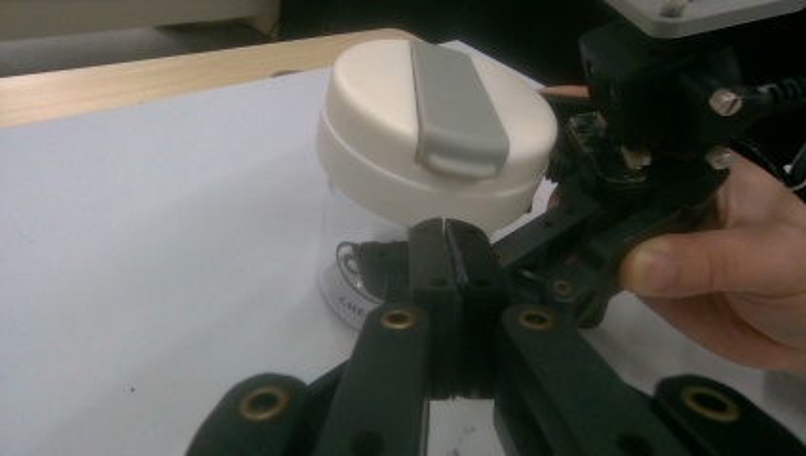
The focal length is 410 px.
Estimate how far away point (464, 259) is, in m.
0.085
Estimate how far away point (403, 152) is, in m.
0.115
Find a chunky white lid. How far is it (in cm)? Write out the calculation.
Pixel: (415, 185)
Edge pixels: (322, 115), (546, 162)
Span in pixels = √((546 − 322)² + (162 − 115)²) = 229 px
Actual span ≈ 7.2 cm
Distance from the camera = focal length × actual span / span in pixels = 410 × 7.2 / 229 = 12.9 cm
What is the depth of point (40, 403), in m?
0.145
